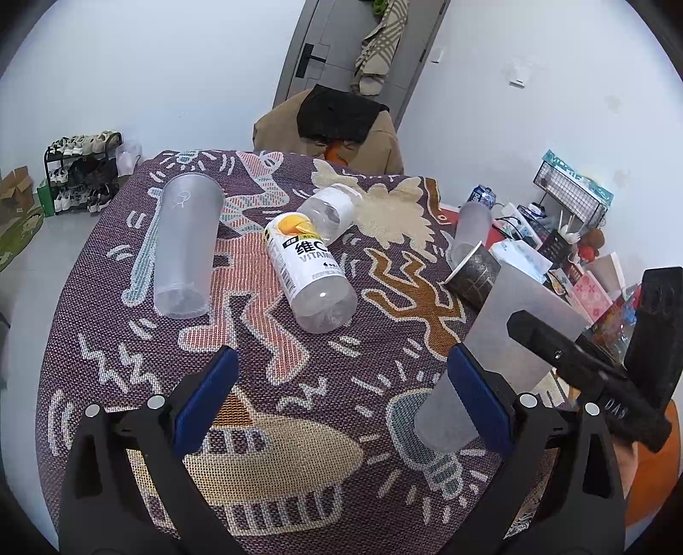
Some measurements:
**Question:** Give a pixel on a vitamin drink bottle, and its distance along the optical axis in millimeters.
**Answer:** (307,273), 242 millimetres

**Question:** Where in the image can you see a frosted cup?
**Answer:** (468,231)

**Question:** how far away is the coat at (333,127) from the camera in this shot
**Answer:** About 893 millimetres.

**Question:** Which sits closer to the camera, the spot at pixel (532,105) or the dark paper cup, in this frame?
**Answer:** The dark paper cup.

